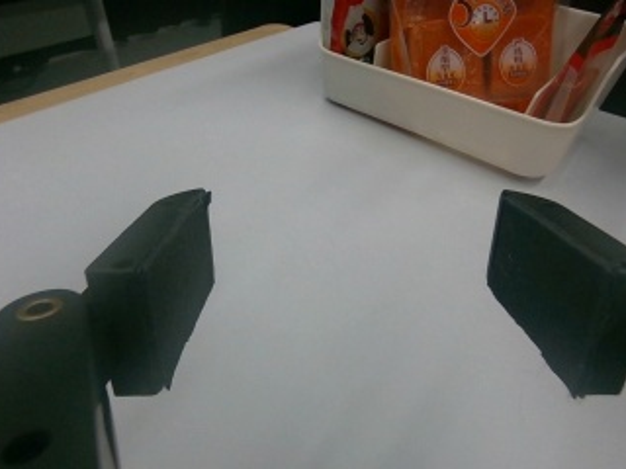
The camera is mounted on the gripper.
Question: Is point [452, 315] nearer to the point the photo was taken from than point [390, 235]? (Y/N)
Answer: Y

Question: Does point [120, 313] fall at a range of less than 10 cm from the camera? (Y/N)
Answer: Y

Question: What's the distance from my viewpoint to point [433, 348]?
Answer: Looks like 21.2 cm.

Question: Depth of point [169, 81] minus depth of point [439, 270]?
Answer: 17.1 cm more distance.

